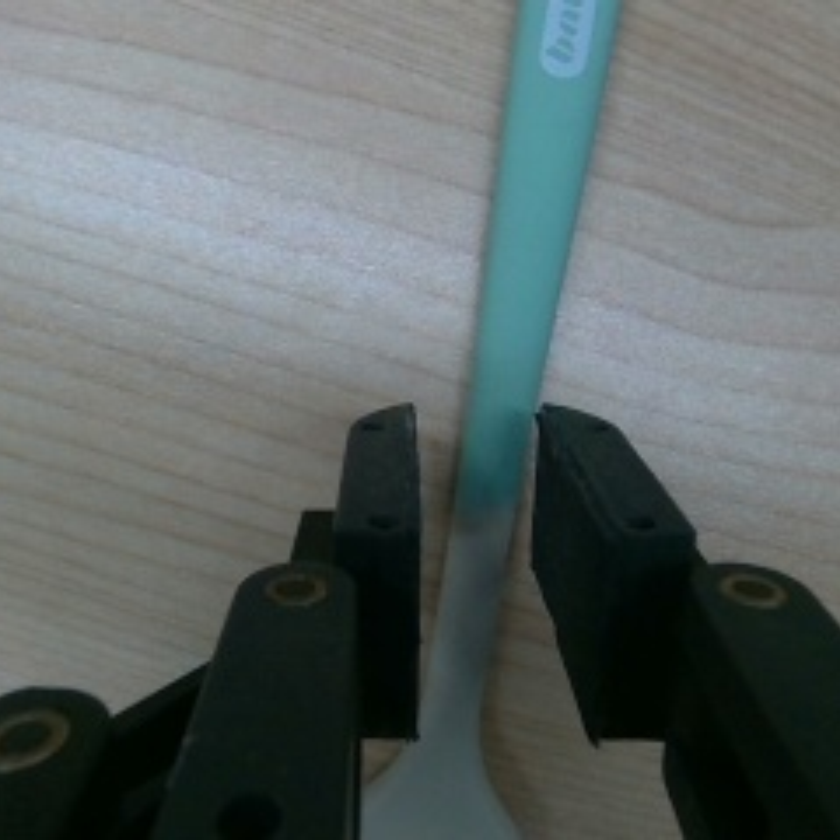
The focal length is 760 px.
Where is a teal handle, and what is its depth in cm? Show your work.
Position in the image: (519, 330)
Edge pixels: (488, 247), (564, 261)
Size in pixels = sqrt((564 - 488)^2 + (261 - 247)^2) = 77 px
Physical size: about 1.1 cm
Distance = focal length * physical size / size in pixels = 760 * 1.1 / 77 = 10.9 cm
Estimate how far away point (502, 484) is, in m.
0.10
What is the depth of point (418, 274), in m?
0.12
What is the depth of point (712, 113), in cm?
11.7
